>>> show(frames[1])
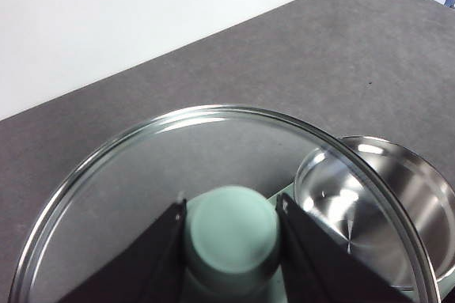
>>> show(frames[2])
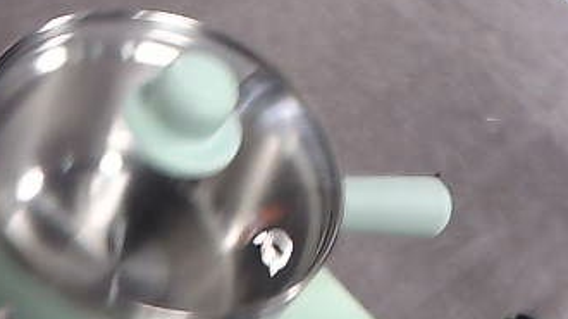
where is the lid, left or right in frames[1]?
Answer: Left
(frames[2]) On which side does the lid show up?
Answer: Left
